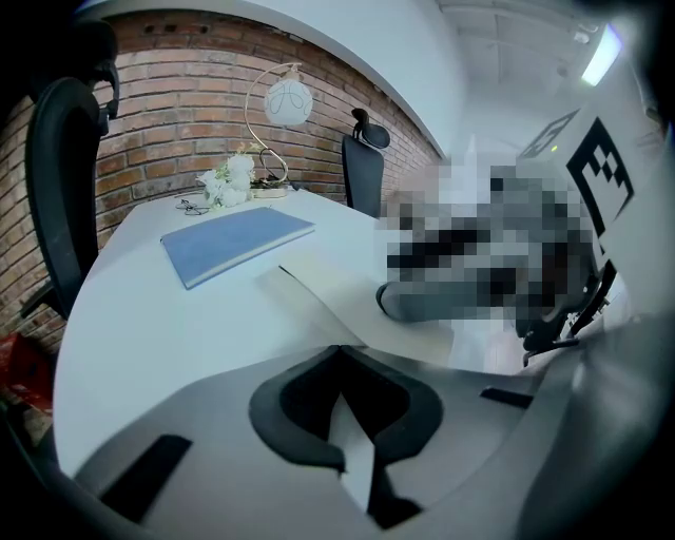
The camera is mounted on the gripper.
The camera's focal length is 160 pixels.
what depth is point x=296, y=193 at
It's 52.3 cm away.

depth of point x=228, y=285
14.4 cm or so.

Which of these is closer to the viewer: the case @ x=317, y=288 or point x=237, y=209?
I'd say the case @ x=317, y=288.

